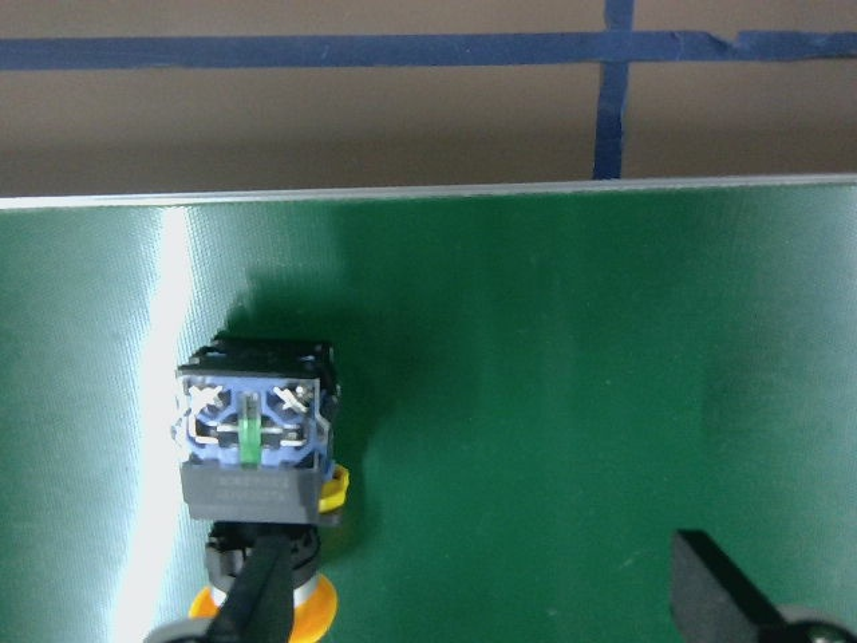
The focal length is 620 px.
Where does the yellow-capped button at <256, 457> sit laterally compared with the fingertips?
left: 0.056 m
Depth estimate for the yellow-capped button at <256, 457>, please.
0.155 m
